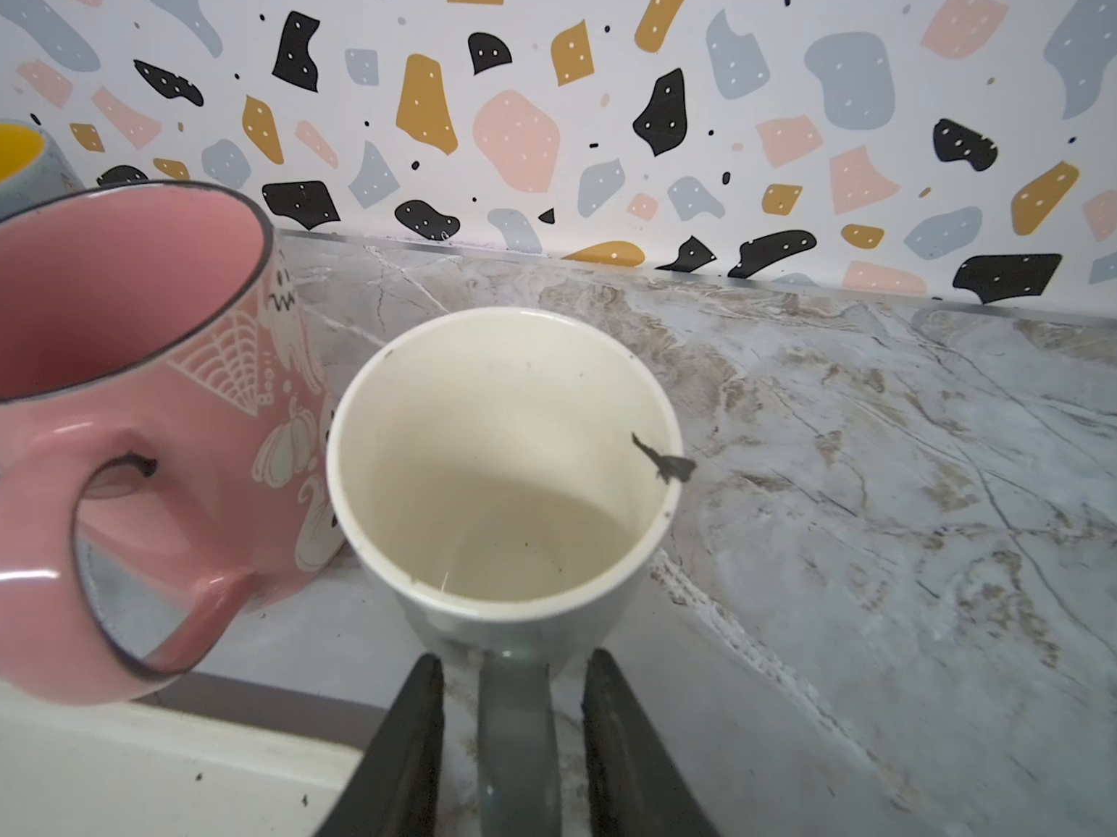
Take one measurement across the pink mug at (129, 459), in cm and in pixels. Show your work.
Actual size ≈ 12.8 cm
Endpoints: (42, 205), (198, 659)
Size in the image = √((198 − 42)² + (659 − 205)²) = 480 px
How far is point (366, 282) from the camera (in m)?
0.315
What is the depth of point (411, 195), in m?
0.360
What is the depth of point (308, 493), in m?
0.164
